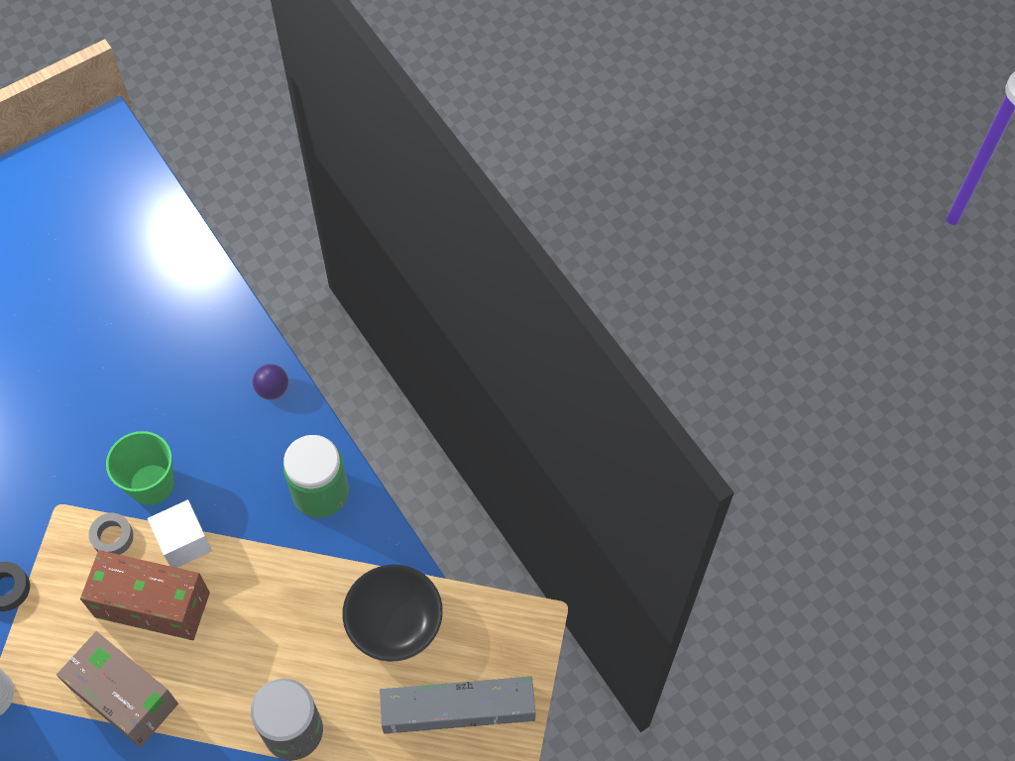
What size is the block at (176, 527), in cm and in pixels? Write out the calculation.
Actual size ~ 7.2 cm
Edge pixels: (168, 509), (191, 560)
Apparent size = sqrt((191 - 168)**2 + (560 - 509)**2) = 56 px
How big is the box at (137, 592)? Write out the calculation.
Actual size ~ 14.6 cm
Edge pixels: (86, 581), (203, 608)
Apparent size = sqrt((203 - 86)**2 + (608 - 581)**2) = 120 px
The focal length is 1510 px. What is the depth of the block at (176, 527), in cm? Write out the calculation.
Depth = focal length * actual size / apparent size = 1510 * 7.2 / 56 = 194.1 cm
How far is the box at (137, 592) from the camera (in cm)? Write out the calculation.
Depth = focal length * actual size / apparent size = 1510 * 14.6 / 120 = 183.7 cm
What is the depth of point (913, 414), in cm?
302.3
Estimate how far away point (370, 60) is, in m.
2.051
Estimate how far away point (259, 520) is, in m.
1.989
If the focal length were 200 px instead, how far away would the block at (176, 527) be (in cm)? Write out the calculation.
Depth = focal length * actual size / apparent size = 200 * 7.2 / 56 = 25.7 cm
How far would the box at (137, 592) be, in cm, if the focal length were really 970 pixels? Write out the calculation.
Depth = focal length * actual size / apparent size = 970 * 14.6 / 120 = 118.0 cm
